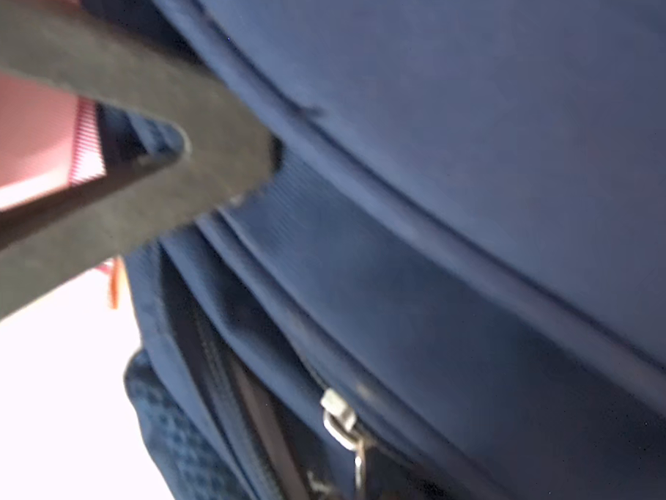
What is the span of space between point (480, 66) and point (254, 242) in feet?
0.170

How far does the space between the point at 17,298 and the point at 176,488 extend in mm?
63

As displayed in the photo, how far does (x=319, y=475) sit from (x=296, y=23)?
83 millimetres

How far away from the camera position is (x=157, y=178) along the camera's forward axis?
84 millimetres

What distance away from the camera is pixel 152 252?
0.115 m

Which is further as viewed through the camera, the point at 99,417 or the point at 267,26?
the point at 99,417

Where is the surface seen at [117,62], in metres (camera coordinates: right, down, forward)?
(-0.032, -0.026, 0.076)

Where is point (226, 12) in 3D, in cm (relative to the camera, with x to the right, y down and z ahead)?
(-1.6, -3.5, 7.8)

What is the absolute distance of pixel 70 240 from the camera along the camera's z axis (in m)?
0.082

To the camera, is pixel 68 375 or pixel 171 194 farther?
pixel 68 375

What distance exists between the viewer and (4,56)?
71 millimetres

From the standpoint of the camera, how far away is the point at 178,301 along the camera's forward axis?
0.115 metres

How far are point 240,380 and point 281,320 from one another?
0.075ft

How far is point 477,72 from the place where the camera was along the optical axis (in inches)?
2.70

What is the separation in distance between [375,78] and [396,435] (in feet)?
0.191

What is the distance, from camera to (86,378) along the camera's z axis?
0.595 feet

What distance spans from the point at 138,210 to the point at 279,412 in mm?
51

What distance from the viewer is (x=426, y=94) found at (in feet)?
0.232

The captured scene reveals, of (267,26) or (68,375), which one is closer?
(267,26)

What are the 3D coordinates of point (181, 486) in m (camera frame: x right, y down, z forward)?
(-0.036, 0.053, 0.120)

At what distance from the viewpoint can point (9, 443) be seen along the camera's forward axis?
19.9 centimetres
